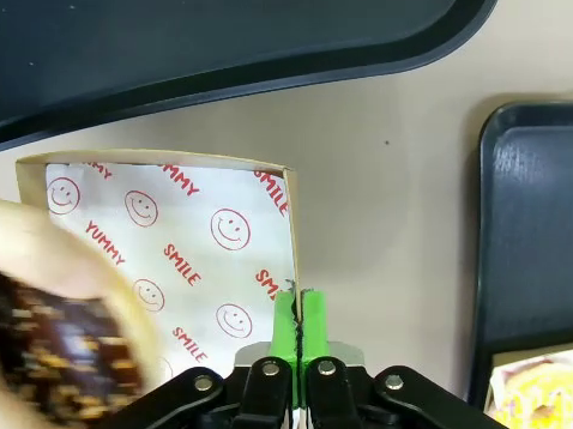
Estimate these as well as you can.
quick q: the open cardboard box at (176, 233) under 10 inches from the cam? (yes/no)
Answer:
Yes.
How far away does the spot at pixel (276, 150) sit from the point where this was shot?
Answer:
12.6 inches.
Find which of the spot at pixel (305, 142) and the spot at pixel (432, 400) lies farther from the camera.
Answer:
The spot at pixel (305, 142).
